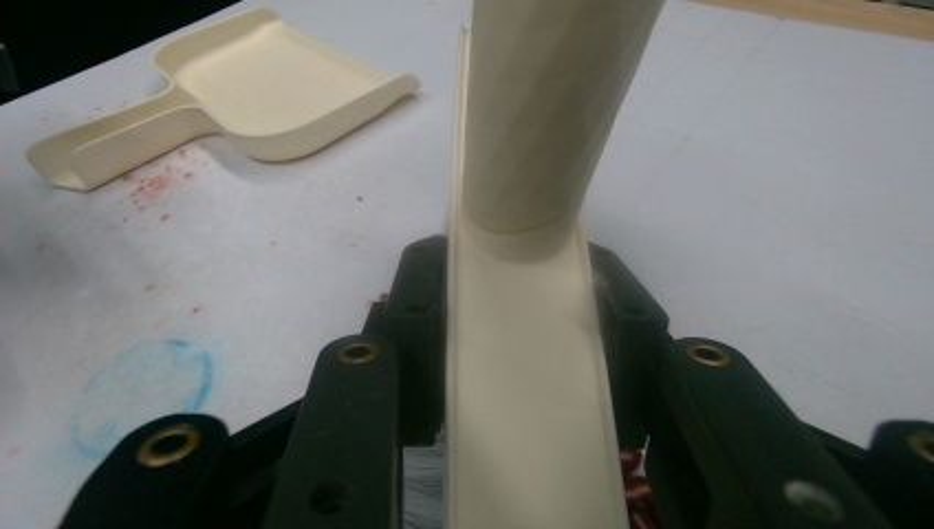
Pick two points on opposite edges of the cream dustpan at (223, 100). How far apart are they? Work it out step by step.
True size ≈ 18.8 cm
Opposite edges: (34, 164), (354, 57)
Size in the image = √((354 − 34)² + (164 − 57)²) = 337 px
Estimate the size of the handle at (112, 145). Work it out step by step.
True size ≈ 8.5 cm
Opposite edges: (42, 175), (198, 110)
Size in the image = √((198 − 42)² + (175 − 110)²) = 169 px
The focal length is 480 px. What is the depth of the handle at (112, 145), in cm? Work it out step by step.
Distance = focal length × true size ÷ size in the image = 480 × 8.5 ÷ 169 = 24.1 cm
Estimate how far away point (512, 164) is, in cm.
8.6
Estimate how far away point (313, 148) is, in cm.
25.1
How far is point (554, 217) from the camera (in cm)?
9.7
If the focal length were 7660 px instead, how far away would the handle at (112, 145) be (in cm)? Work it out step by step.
Distance = focal length × true size ÷ size in the image = 7660 × 8.5 ÷ 169 = 385.3 cm
